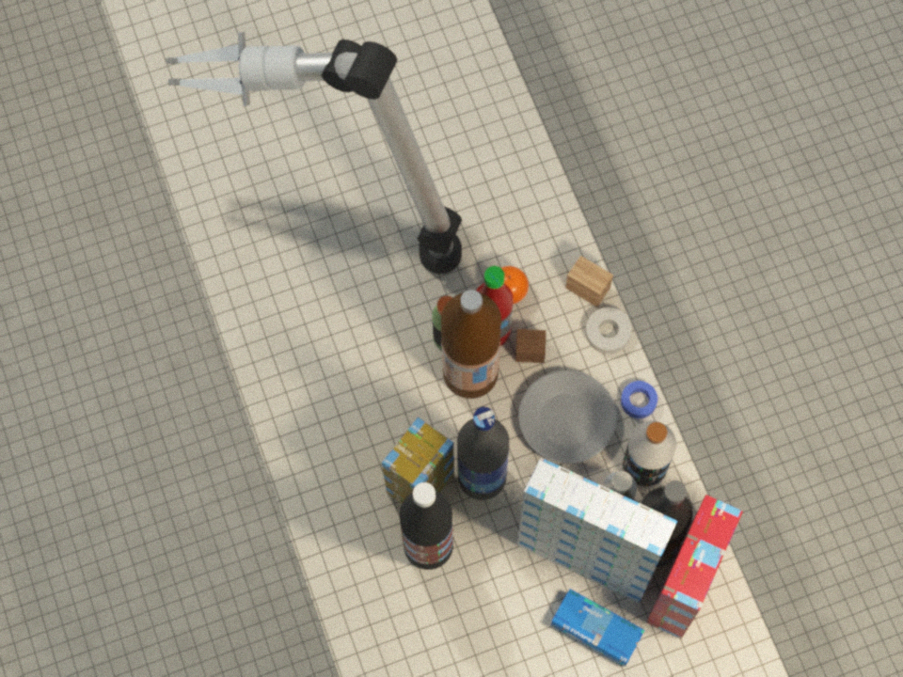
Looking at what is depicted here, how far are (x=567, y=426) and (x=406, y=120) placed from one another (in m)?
0.576

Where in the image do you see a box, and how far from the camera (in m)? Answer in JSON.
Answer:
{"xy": [592, 529], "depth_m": 2.352}

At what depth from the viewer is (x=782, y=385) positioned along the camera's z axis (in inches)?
133.35

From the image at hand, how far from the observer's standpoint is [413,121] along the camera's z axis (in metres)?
2.884

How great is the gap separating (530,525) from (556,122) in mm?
1322

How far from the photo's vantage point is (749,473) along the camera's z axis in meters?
3.326

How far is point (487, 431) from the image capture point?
240.4 centimetres

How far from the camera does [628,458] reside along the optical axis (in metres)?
2.582

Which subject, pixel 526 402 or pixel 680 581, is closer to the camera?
pixel 680 581

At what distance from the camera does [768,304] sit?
11.310 feet

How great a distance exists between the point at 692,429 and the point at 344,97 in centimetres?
98.4

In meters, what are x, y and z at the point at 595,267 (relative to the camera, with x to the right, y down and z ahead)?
(0.228, -0.112, 2.729)

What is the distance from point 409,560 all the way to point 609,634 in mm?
320

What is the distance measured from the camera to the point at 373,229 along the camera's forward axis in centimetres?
281.6

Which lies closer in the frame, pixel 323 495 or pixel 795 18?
pixel 323 495

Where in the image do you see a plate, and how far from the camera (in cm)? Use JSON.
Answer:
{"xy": [567, 417], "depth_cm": 269.8}

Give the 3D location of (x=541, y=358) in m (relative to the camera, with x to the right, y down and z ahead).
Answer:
(0.141, 0.032, 2.715)

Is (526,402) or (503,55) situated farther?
(503,55)

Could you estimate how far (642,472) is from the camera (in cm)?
257.9
